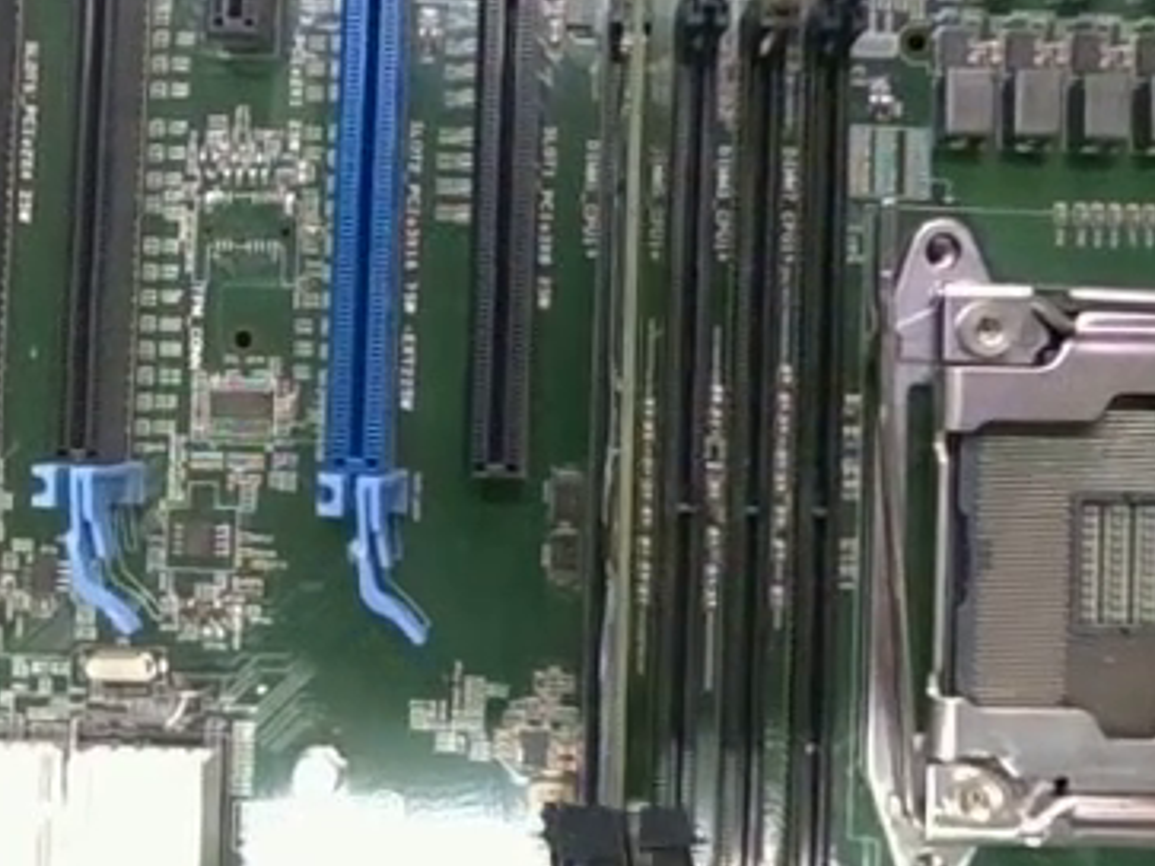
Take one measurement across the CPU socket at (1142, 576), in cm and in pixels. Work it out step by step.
True span ≈ 8.2 cm
Opposite edges: (1138, 845), (1148, 295)
Span in the image = √((1148 - 1138)² + (845 - 295)²) = 550 px
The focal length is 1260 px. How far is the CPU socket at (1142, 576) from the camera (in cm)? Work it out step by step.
Distance = focal length × true span / span in the image = 1260 × 8.2 / 550 = 18.8 cm
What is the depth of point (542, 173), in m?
0.193
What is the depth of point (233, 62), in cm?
19.4
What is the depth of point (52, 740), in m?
0.189
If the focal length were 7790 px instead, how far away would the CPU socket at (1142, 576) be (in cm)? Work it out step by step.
Distance = focal length × true span / span in the image = 7790 × 8.2 / 550 = 116.1 cm
